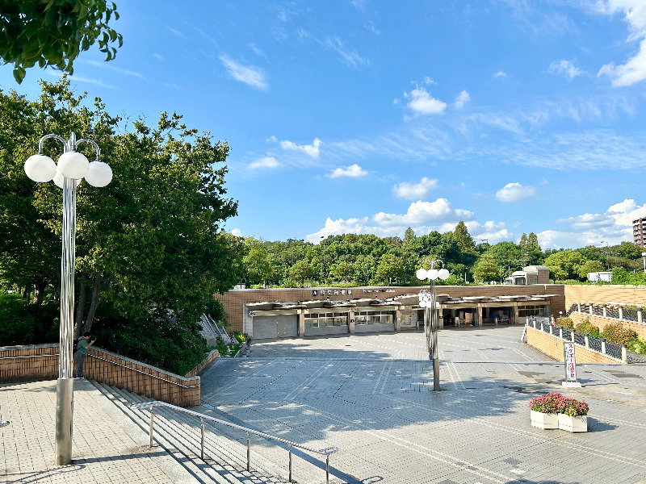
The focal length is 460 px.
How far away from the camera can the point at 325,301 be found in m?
40.0

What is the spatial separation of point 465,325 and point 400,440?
37.4 meters

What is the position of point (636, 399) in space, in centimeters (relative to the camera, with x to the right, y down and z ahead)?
(949, 478, 1398)

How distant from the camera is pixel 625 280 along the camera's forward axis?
37062 millimetres

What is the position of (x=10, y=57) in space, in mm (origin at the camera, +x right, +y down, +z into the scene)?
(-2723, -1605, 4020)

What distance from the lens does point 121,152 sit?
14984 millimetres

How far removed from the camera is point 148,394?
534 inches

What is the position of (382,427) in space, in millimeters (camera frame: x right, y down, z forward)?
(1476, 4630, 11492)

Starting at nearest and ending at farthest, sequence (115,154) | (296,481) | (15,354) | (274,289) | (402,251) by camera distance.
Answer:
1. (296,481)
2. (15,354)
3. (115,154)
4. (274,289)
5. (402,251)

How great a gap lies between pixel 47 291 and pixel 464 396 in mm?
18655

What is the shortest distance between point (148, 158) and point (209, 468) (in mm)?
12316

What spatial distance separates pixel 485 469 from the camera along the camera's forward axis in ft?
28.5

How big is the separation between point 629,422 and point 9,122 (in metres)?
19.5

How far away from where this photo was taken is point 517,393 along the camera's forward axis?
15141 mm

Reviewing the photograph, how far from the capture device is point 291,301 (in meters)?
40.5

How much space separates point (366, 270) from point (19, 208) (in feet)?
171

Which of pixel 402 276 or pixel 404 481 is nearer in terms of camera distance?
pixel 404 481

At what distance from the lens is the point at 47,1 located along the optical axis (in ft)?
12.1

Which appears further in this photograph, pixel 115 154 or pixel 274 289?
pixel 274 289

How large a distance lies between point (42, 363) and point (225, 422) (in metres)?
7.96

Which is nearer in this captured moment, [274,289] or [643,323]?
[643,323]

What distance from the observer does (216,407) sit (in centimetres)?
1388

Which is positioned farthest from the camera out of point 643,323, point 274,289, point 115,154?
point 274,289
